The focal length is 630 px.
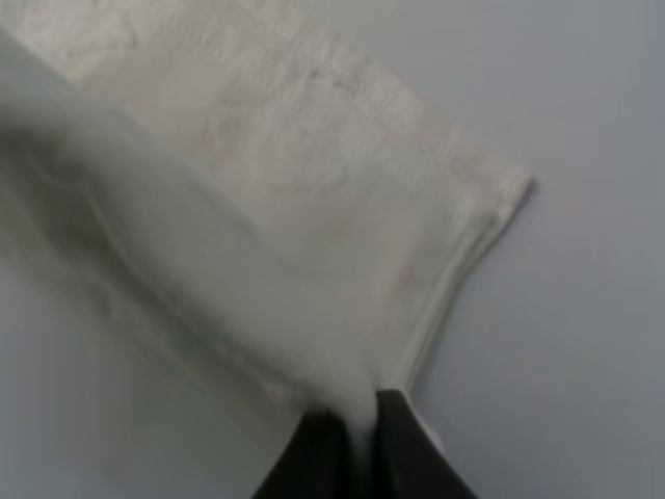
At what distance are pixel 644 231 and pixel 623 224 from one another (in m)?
0.010

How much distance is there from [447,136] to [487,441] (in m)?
0.118

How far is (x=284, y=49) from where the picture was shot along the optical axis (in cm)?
24.2

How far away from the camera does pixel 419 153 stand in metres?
0.246

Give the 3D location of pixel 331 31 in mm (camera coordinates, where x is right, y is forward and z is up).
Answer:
(-1, 247, 85)

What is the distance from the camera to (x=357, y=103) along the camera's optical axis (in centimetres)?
24.5

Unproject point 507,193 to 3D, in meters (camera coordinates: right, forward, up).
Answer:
(0.069, 0.253, 0.023)

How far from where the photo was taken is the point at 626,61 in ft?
0.919

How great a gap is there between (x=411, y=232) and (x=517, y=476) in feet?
0.328

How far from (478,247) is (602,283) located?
0.186ft

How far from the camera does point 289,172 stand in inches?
9.25

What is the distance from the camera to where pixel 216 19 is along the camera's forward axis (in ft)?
0.789

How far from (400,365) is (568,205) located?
0.324 ft

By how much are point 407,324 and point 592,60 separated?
14.4 cm

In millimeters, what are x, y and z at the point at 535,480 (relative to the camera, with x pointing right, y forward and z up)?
(76, 241, -86)

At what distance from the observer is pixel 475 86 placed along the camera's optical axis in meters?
0.261

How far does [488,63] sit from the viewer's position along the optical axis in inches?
10.38

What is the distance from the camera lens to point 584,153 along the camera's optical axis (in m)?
0.268
